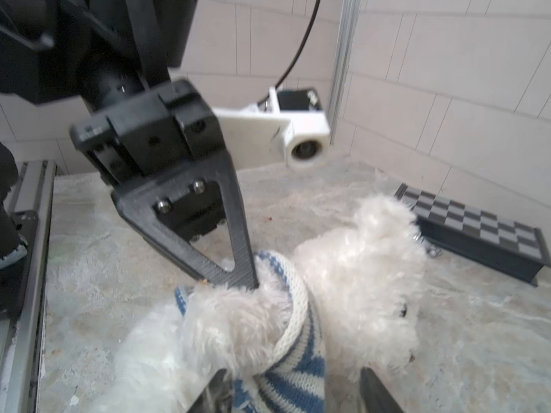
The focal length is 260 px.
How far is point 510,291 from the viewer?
0.37m

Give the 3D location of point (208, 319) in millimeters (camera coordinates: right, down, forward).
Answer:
(-29, 46, 112)

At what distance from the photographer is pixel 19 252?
0.34 meters

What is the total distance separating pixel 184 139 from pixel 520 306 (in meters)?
0.47

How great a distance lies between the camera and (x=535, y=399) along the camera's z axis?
24.0 cm

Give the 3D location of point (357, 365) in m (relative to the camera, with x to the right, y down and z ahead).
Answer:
(0.053, 0.097, 0.160)

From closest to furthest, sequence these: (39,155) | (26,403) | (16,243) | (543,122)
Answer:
(26,403) < (16,243) < (543,122) < (39,155)

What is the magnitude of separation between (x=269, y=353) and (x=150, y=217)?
8.9 centimetres

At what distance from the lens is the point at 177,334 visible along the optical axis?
14.0 cm

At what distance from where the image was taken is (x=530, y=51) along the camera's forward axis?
0.46m

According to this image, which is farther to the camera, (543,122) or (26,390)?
(543,122)

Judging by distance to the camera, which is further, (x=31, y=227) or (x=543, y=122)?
(x=543, y=122)

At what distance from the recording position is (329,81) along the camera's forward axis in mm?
842

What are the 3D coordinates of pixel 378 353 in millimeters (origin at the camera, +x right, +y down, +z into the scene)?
(65, 88, 157)

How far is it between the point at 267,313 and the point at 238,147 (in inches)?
4.26

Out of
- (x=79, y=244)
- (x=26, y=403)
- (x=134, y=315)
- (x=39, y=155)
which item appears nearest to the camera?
(x=26, y=403)

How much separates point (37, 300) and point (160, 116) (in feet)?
0.99

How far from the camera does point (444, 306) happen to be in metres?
0.33

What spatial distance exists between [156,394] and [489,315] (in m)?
0.41

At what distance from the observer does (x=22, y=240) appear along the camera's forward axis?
0.35 m

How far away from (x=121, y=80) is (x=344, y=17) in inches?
30.17

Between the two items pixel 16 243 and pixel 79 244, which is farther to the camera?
pixel 79 244

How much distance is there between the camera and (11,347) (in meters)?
0.26
